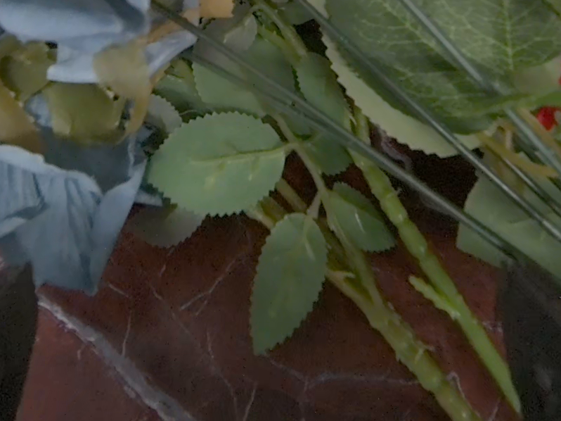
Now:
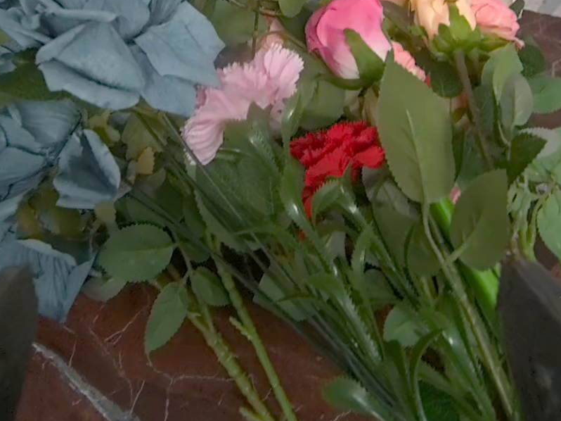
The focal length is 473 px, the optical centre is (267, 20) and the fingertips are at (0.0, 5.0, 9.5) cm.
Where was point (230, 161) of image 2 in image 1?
out of view
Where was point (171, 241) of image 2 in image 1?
[280, 141]
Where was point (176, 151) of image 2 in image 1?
out of view
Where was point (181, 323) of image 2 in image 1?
[317, 292]
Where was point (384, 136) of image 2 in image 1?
out of view
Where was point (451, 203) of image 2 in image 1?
out of view
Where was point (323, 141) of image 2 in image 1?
out of view
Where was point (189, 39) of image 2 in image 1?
out of view
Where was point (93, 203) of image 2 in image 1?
[93, 50]
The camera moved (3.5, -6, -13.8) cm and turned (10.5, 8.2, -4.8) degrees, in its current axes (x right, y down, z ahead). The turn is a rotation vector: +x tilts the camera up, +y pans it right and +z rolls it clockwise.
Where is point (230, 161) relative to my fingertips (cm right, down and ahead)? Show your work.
In image 1: out of view, so can't triangulate
Depth by eye: about 25.2 cm
Right of the camera: about -1.9 cm
Down from the camera: about 7.0 cm
From the fingertips = (right, down, depth) - fingertips = (-1.9, 7.0, 25.2) - (0.0, 5.0, 9.5) = (-1.9, 2.0, 15.7) cm
Between the fingers? no
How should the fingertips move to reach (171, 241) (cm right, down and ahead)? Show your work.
In image 1: (280, 141)
Lens distortion: small
Corrected for the turn = (280, 141) rotated by (-10.5, -8.2, 4.8) degrees = (196, 238)
Disparity in x = 196 - 171 = 25 px
Pixels from centre = 196 - 267 = -71 px
Depth = (focal length * move right - pixels from centre * move ahead) / disparity = (473 * 3.5 - (-71) * (-13.8)) / 25 = (1655.5 - 979.8) / 25 = 675.7 / 25 = 27.0 cm
Right of the camera: about -5.5 cm
Down from the camera: about 11.8 cm
From the fingertips = (right, down, depth) - fingertips = (-5.5, 11.8, 27.0) - (0.0, 5.0, 9.5) = (-5.5, 6.8, 17.5) cm
Between the fingers? no
